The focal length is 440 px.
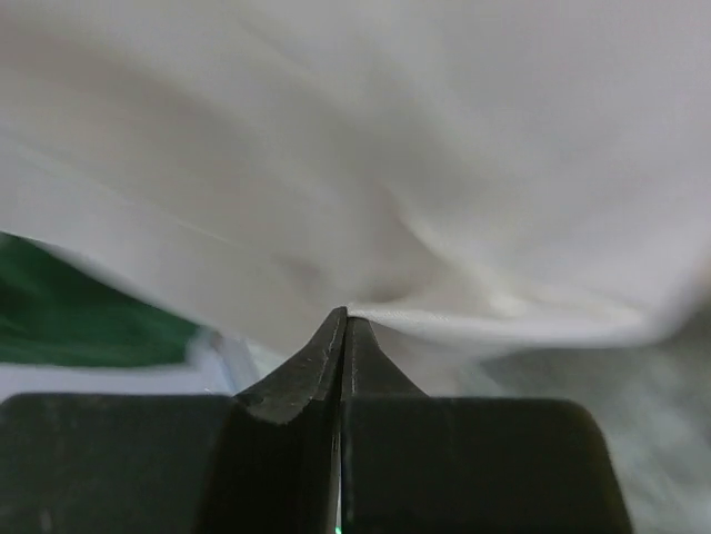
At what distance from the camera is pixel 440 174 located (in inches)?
7.10

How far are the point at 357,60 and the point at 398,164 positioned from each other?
45 mm

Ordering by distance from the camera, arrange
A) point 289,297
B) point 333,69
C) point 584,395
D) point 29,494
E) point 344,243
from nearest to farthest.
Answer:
point 29,494 < point 584,395 < point 333,69 < point 344,243 < point 289,297

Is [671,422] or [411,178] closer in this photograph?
[671,422]

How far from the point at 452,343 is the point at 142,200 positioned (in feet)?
0.560

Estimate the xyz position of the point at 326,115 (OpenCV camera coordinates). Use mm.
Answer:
(-17, -67, 194)

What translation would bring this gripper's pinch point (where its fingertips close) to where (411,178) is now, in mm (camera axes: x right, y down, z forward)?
(26, -55, 39)

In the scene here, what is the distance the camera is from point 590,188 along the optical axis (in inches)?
5.87

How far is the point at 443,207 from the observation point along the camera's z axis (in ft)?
0.607

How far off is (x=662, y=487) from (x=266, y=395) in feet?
0.471

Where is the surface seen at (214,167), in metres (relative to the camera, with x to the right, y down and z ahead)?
(-0.075, -0.049, 0.220)

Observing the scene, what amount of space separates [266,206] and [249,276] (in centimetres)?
4.1

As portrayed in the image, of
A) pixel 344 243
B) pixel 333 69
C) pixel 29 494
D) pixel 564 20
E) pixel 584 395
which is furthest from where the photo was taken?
pixel 344 243

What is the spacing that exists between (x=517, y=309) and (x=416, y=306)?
41 mm

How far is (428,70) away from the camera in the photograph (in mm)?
167

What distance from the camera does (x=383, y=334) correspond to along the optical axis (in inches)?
7.26

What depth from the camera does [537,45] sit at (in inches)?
5.75

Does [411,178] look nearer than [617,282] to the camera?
No

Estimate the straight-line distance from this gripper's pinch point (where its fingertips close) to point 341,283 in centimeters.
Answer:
7.2

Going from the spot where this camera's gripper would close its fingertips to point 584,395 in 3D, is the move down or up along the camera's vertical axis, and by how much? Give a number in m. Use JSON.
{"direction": "down", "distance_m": 0.031}

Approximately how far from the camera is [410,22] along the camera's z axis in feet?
0.533

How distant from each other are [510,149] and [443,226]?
0.042m

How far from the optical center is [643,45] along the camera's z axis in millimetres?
131

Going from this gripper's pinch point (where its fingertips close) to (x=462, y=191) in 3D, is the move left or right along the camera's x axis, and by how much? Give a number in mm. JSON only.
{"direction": "right", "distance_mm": 45}

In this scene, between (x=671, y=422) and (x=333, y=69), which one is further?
(x=333, y=69)

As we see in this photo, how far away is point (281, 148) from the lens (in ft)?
0.685

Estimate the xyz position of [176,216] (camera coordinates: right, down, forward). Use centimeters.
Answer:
(-9.9, -2.5, 22.8)
